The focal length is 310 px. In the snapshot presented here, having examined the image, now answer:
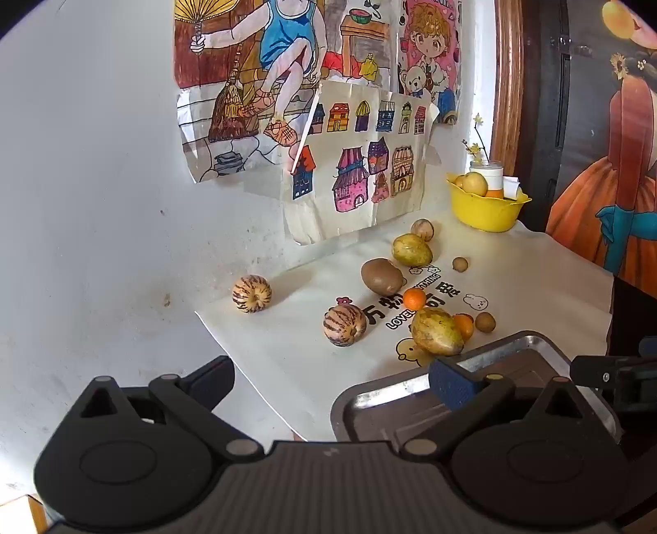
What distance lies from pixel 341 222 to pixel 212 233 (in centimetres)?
22.8

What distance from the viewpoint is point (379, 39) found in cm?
39.4

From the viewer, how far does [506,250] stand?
57.7 centimetres

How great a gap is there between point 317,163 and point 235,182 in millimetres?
134

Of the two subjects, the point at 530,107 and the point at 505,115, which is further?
the point at 530,107

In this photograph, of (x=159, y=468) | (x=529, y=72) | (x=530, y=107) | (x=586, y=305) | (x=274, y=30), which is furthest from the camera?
(x=530, y=107)

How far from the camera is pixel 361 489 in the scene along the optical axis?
0.05 m

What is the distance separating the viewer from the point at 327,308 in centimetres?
42.3

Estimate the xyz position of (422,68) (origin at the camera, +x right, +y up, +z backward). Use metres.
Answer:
(0.187, 0.446, -0.491)

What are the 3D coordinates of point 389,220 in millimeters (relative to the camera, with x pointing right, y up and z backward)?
(119, 133, -609)

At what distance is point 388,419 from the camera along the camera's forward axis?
26.4 centimetres

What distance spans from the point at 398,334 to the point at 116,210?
380 mm

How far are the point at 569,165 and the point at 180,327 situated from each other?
1.08 m

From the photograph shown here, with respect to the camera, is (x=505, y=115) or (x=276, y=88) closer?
(x=276, y=88)

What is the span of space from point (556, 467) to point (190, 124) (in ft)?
1.31

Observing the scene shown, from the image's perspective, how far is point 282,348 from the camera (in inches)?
14.09

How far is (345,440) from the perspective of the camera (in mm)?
234

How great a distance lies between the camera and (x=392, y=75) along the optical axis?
452 mm

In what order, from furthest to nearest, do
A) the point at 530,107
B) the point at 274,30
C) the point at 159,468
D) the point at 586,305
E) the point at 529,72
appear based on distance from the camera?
the point at 530,107 → the point at 529,72 → the point at 586,305 → the point at 274,30 → the point at 159,468

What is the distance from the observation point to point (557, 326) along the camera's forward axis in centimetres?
37.8

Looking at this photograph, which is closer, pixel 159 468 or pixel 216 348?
pixel 159 468

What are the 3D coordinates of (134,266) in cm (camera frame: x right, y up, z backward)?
(-24.9, 2.4, -32.8)

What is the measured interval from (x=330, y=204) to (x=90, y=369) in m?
0.46
